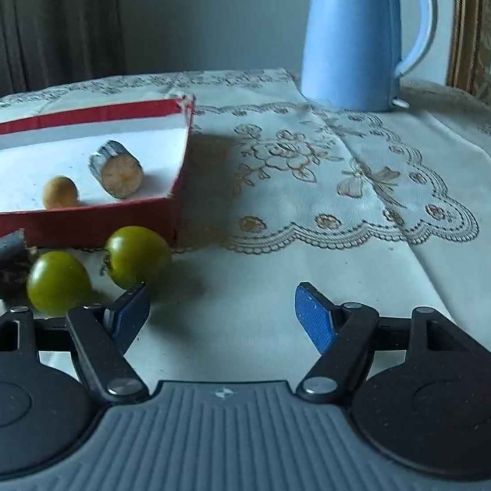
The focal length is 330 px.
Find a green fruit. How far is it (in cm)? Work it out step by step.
Location: (138, 255)
Endpoints: (111, 278), (156, 233)
Size in pixels = √((156 − 111)² + (278 − 233)²) = 64 px
Physical size ≈ 3.3 cm
Distance = focal length × physical size ÷ size in pixels = 330 × 3.3 ÷ 64 = 17.0 cm
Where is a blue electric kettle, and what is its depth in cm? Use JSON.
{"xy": [353, 64], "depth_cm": 39.6}
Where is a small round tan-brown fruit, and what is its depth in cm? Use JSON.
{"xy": [59, 191], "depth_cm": 21.6}
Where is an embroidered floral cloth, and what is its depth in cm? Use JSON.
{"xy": [437, 203], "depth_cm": 23.6}
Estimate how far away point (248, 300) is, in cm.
16.9
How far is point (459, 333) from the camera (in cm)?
6.7
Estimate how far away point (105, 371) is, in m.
0.062
